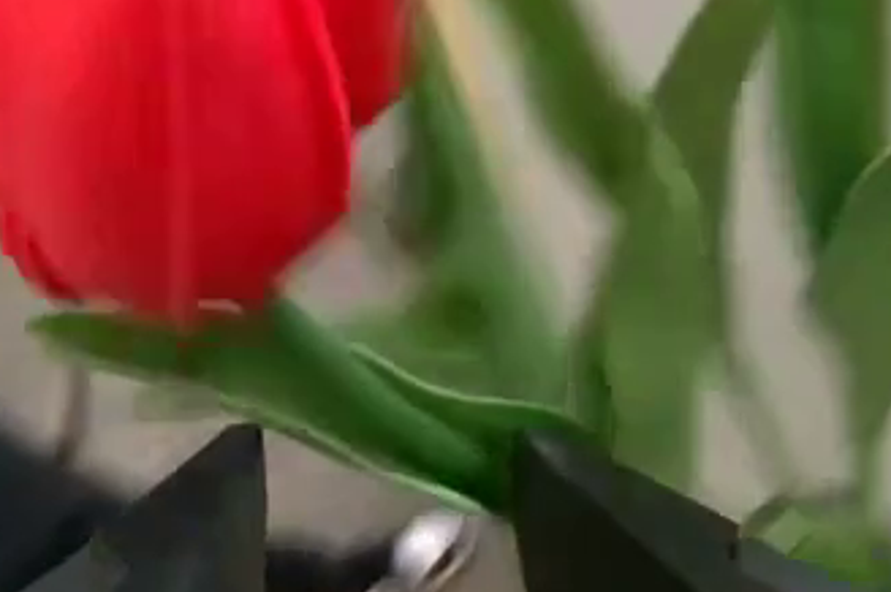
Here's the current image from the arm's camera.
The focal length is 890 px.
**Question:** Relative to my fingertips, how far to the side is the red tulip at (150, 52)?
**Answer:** That's 27 millimetres to the left.

